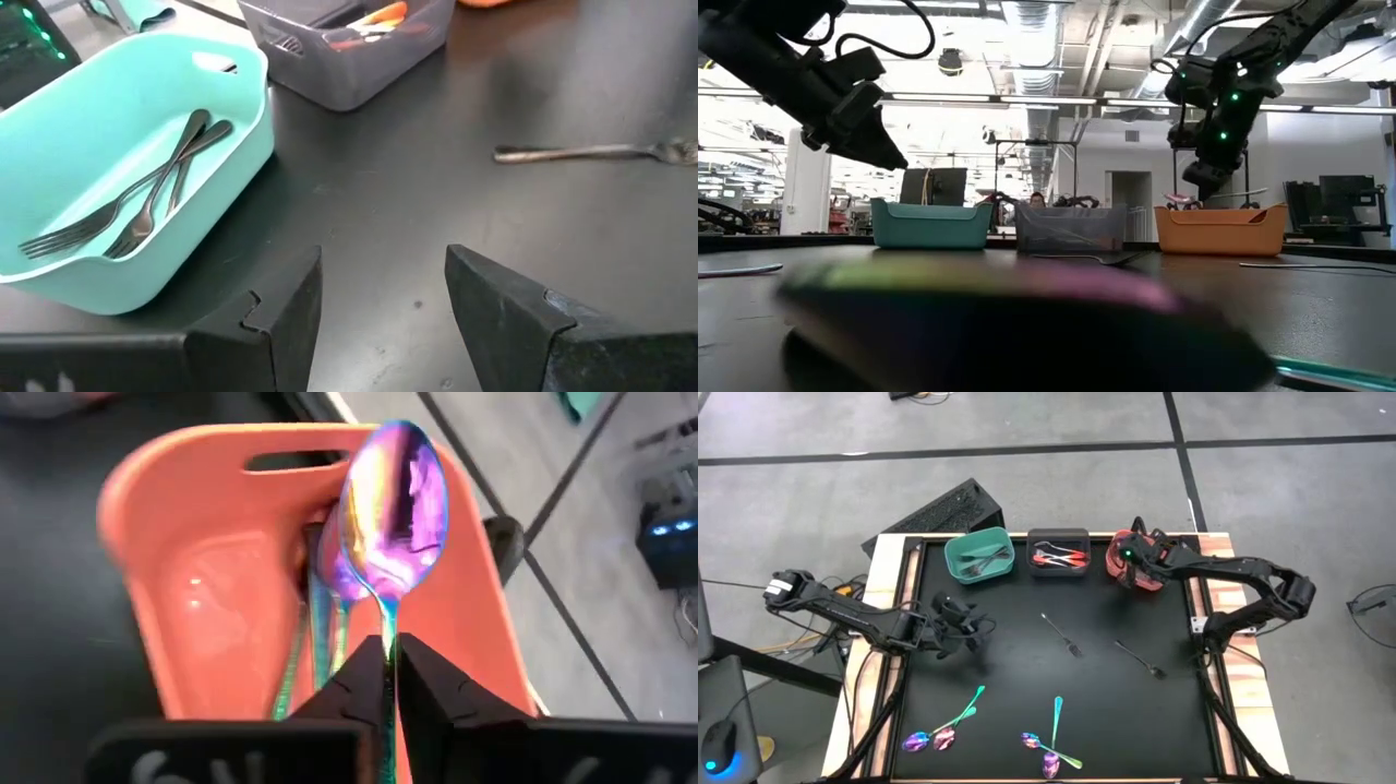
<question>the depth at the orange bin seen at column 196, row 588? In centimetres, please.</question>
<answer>17.1 centimeters</answer>
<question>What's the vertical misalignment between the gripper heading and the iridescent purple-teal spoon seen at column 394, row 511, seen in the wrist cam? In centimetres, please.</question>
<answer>4.2 centimeters up</answer>
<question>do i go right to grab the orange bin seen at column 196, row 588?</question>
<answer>no</answer>
